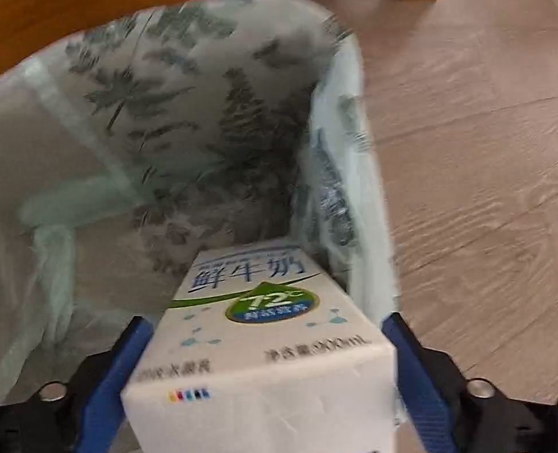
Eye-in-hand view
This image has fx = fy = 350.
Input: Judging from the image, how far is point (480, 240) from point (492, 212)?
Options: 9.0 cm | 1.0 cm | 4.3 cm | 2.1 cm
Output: 4.3 cm
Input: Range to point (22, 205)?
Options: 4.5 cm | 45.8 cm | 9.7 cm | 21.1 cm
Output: 21.1 cm
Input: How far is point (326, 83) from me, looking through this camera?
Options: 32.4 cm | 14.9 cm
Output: 14.9 cm
